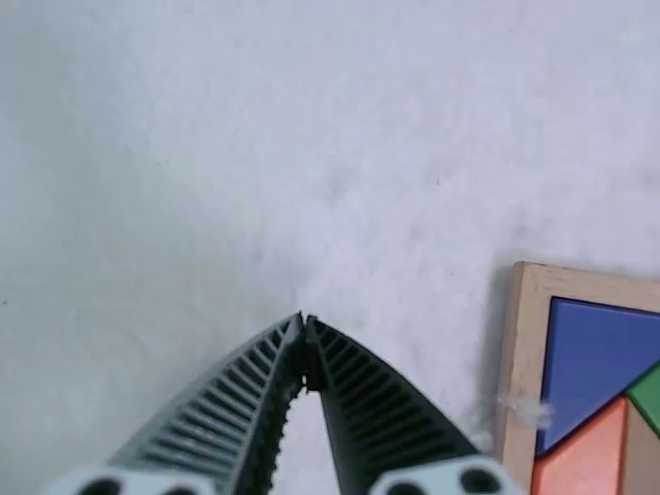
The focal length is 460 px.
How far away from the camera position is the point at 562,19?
15.8 centimetres

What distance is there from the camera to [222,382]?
0.10m

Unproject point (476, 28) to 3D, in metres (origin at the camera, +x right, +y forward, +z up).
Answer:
(0.050, 0.158, 0.074)

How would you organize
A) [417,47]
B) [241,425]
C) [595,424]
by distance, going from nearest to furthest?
[241,425] → [595,424] → [417,47]

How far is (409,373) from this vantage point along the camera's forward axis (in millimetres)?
150

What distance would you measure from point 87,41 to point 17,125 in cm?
3.7

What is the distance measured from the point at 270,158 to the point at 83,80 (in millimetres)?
69

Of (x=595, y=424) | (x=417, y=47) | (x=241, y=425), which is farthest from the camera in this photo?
(x=417, y=47)

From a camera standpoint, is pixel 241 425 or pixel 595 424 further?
pixel 595 424

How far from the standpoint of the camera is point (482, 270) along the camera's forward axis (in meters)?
0.15

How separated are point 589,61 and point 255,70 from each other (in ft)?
0.37

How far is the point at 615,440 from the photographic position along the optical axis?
137 millimetres

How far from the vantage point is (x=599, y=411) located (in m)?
0.14

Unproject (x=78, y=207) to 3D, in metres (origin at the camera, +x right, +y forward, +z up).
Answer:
(-0.083, 0.154, 0.013)

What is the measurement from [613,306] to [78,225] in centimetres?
17.0

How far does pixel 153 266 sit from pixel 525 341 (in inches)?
4.69

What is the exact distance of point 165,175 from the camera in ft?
0.51

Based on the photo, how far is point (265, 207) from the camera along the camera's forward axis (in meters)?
0.15

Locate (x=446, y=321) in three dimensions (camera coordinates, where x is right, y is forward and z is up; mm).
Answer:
(37, 151, -24)

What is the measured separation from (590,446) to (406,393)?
3.22 inches

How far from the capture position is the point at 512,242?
0.500 ft
